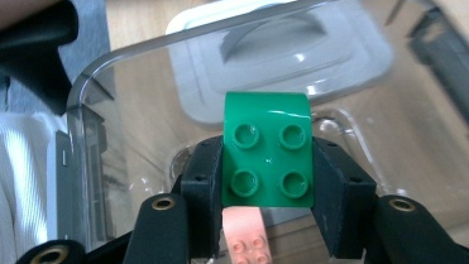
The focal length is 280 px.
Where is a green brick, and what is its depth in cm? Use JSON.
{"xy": [267, 173], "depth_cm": 10.3}
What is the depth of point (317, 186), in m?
0.09
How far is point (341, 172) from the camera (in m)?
0.08
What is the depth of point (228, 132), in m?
0.10
